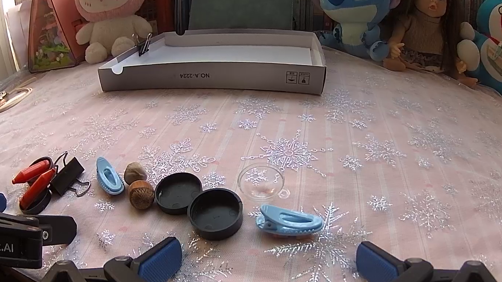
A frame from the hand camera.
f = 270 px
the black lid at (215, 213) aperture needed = 0.033 meters
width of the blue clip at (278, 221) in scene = 0.015 meters
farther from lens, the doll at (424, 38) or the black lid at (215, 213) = the doll
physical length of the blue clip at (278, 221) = 0.038 meters
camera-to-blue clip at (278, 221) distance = 0.153 meters
